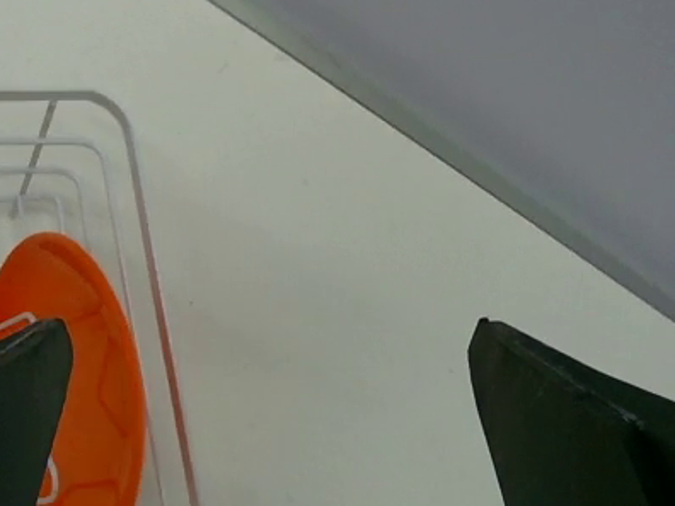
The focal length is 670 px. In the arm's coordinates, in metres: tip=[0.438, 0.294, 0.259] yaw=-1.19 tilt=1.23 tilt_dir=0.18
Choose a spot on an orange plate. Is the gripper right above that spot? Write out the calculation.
Orange plate: pixel (75, 431)
Spot straight below the gripper: (103, 391)
Offset right in the picture: about -0.004 m
Offset up in the picture: about -0.015 m
Picture right, in the arm's axes = (cos(yaw), sin(yaw)) = (cos(-1.19), sin(-1.19)) = (0.372, -0.928)
Picture up, in the arm's axes = (-sin(yaw), cos(yaw)) = (0.928, 0.372)
Move = offset right * picture right + offset up * picture up = -0.004 * (0.372, -0.928) + (-0.015) * (0.928, 0.372) = (-0.015, -0.002) m
New position = tip + move = (0.438, 0.294) + (-0.015, -0.002) = (0.423, 0.292) m
Length of the move = sqrt((-0.015)^2 + (-0.002)^2) = 0.015 m
Lined up (within 0.02 m)? 0.015 < 0.02, so yes
